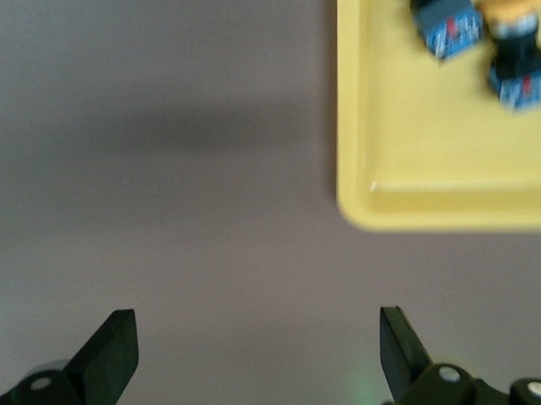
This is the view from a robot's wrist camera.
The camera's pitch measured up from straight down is 37 deg.
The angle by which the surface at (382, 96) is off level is 1 deg.
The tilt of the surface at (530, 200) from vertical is 27 deg.
